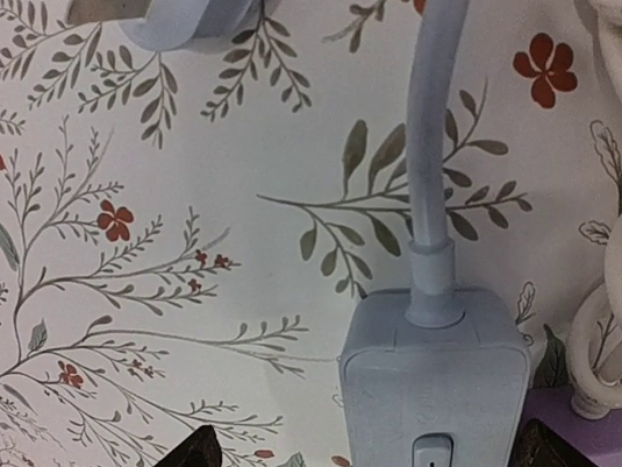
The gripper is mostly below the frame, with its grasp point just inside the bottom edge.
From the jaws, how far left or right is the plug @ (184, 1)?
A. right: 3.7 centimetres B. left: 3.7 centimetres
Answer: B. left: 3.7 centimetres
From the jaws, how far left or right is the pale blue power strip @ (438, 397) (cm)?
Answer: Right: 1.6 centimetres.
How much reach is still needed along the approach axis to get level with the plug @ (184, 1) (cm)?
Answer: 1.6 centimetres.
